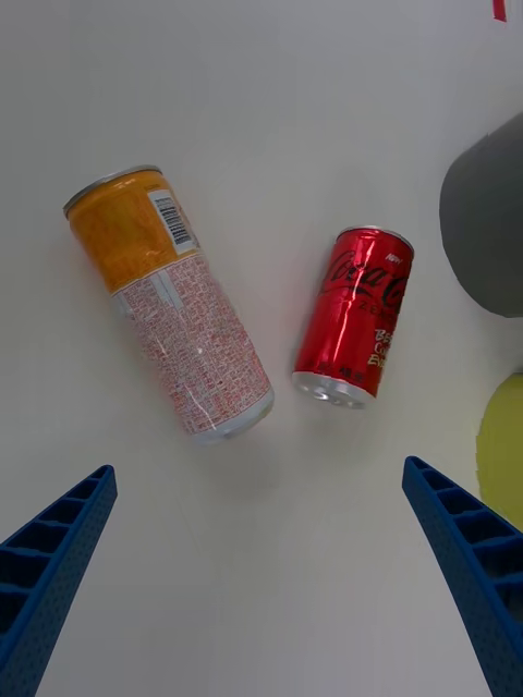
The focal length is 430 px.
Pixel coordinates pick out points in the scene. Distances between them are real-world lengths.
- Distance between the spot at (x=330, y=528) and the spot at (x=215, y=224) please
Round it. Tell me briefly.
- About 0.21 m.
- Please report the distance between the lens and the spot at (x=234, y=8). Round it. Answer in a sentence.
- Its depth is about 0.28 m.
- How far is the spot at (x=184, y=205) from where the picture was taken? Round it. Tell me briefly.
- Somewhere near 0.25 m.
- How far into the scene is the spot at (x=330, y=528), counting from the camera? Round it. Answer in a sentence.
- That's 0.29 m.
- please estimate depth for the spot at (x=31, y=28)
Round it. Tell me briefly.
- 0.22 m.
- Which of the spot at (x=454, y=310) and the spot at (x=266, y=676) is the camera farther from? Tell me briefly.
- Probably the spot at (x=454, y=310).
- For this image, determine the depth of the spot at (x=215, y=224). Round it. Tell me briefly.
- Roughly 0.26 m from the viewpoint.
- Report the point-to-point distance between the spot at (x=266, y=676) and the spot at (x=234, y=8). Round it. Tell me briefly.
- Estimated: 0.43 m.
